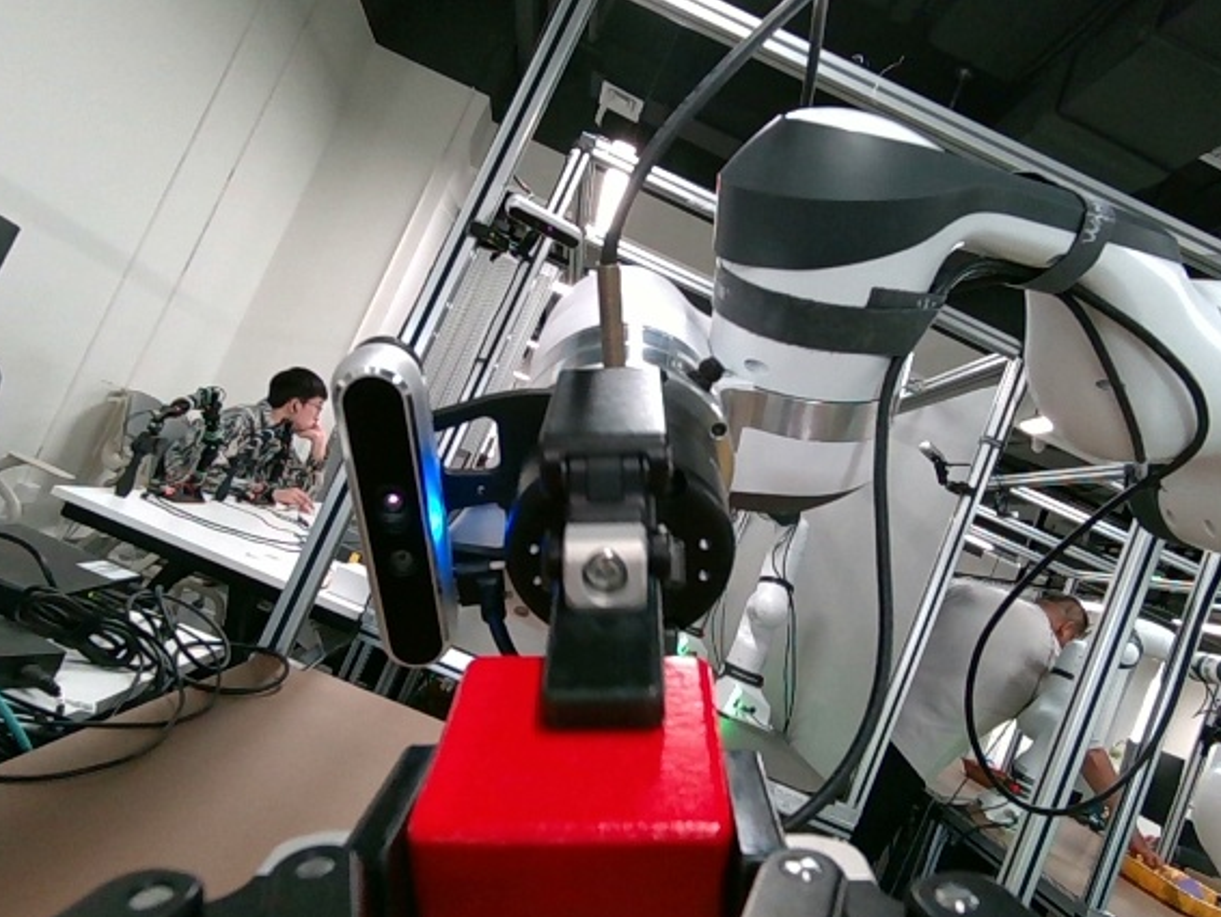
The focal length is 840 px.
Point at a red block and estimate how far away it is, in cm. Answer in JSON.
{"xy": [570, 849], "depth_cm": 11.8}
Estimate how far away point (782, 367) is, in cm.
38.6
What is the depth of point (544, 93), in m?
1.274
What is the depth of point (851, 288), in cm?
36.6
